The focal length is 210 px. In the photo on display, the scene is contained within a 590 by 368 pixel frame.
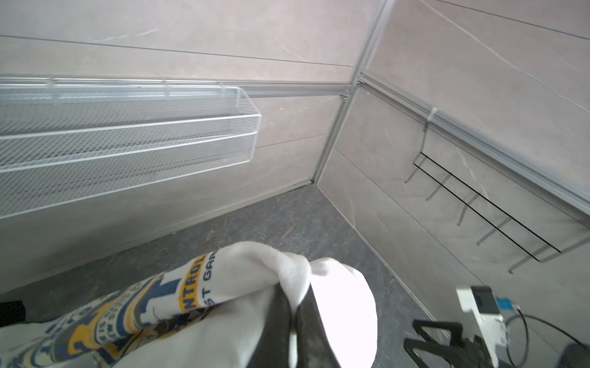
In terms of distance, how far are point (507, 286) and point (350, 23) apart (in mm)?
779

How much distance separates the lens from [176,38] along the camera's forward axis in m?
0.386

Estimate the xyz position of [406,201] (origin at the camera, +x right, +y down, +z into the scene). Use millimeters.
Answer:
(377, 74, 691)

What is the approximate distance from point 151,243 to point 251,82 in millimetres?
519

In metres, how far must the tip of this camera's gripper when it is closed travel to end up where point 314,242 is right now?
0.680

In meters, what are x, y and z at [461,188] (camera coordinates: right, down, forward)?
(0.454, 0.028, 0.559)

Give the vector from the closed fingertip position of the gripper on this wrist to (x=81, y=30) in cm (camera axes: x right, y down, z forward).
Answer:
(-32.4, -26.1, 22.0)

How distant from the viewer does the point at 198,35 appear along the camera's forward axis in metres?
0.403

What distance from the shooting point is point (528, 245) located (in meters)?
0.482

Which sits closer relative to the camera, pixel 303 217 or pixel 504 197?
pixel 504 197

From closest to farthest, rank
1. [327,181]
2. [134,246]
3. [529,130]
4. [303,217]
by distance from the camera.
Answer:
[529,130], [134,246], [303,217], [327,181]

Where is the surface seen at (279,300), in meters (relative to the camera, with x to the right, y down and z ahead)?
(-0.005, 0.044, 0.079)

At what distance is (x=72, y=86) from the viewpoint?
0.332 metres

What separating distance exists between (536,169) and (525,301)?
31.4cm

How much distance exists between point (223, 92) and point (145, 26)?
163mm

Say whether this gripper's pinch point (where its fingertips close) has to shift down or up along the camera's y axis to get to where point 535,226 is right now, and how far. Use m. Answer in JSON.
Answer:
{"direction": "down", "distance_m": 0.053}

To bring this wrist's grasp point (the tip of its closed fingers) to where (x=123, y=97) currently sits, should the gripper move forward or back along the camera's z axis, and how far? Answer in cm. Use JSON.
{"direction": "forward", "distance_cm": 27.9}

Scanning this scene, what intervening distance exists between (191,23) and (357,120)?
57.8cm

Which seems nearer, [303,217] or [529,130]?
[529,130]

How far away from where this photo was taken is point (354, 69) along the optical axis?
713mm

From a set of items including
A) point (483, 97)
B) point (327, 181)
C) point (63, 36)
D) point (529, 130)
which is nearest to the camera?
point (63, 36)

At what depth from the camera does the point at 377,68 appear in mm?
676

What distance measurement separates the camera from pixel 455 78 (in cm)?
52.6

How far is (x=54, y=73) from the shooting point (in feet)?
1.074

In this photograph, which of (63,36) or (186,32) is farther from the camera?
(186,32)

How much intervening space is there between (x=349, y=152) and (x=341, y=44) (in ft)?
1.182

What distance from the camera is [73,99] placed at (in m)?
0.335
